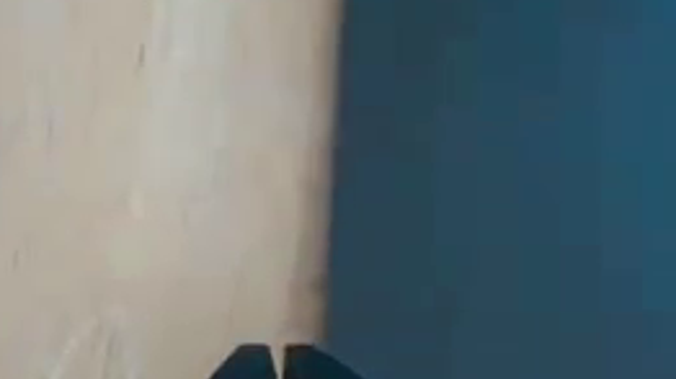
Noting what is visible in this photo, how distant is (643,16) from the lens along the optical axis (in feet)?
0.597

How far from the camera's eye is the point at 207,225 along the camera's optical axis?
6.00 inches

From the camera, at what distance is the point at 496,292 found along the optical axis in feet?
0.544

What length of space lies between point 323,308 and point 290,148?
0.030 meters

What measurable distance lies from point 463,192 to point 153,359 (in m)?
0.067

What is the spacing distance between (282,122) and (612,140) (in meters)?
0.067

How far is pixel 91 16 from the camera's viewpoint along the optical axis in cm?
15.5

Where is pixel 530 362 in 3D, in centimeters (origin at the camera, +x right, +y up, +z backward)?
(3.6, -3.3, -16.5)

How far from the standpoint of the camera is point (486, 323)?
164mm

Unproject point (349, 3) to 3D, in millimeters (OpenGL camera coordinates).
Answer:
(1, 36, -167)

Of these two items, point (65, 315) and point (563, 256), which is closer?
point (65, 315)

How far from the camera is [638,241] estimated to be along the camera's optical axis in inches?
6.90

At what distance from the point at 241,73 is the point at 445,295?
2.24 inches

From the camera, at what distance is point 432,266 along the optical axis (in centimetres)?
16.3

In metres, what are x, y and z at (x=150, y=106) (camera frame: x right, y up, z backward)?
(-0.035, 0.015, -0.154)

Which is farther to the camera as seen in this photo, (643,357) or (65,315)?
(643,357)

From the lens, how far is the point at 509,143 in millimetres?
171

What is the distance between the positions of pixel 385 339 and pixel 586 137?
5.8cm

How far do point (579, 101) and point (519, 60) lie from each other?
0.047ft

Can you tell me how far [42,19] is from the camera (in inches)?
5.99
